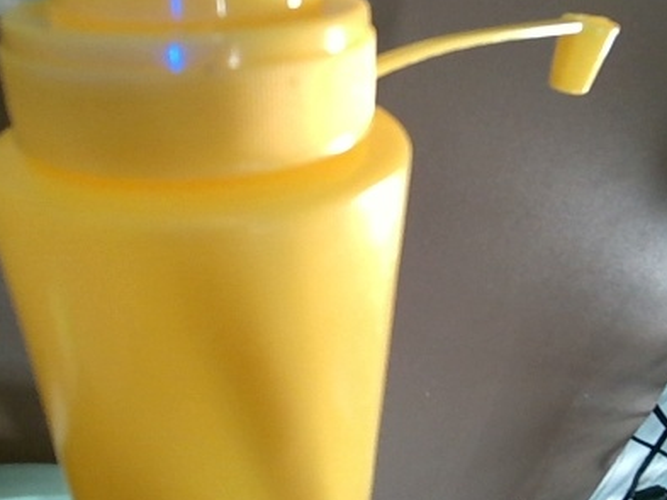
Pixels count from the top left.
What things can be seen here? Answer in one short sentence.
There is a yellow squeeze bottle with a small cap on a strap, a plain brownish-grey surface, and a bit of something white with dark lines in the corner.
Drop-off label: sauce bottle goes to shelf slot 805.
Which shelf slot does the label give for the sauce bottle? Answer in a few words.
Shelf slot 805
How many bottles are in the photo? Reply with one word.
One
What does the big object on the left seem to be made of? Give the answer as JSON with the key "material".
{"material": "plastic"}
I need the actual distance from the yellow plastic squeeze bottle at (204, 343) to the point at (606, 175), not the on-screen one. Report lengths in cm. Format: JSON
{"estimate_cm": 23.6}
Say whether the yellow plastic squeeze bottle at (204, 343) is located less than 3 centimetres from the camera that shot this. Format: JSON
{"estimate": false}
